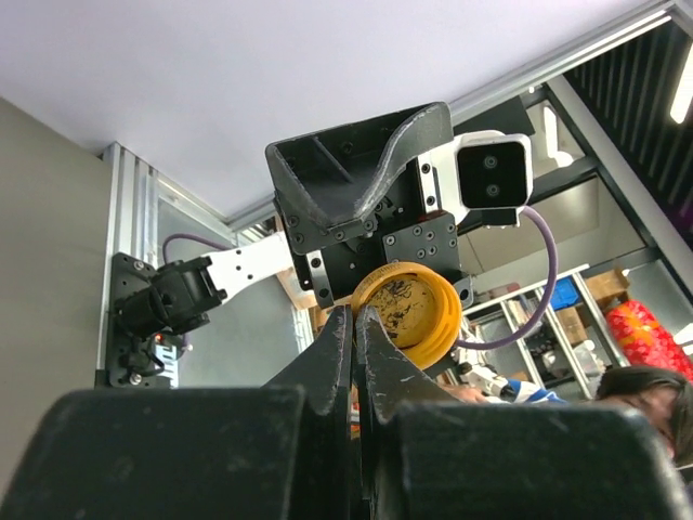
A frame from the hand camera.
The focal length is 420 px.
(1) Depth estimate for the surface at (552, 59), please.
Solution: 741 millimetres
(2) From this vantage point, how far off is the surface at (493, 54)?
Solution: 727 millimetres
(3) Check which of the surface at (432, 63) and the surface at (642, 263) is farther from the camera.
Solution: the surface at (642, 263)
(4) Work out how far the surface at (579, 299) is from the camera's viewpoint.
Solution: 3266 millimetres
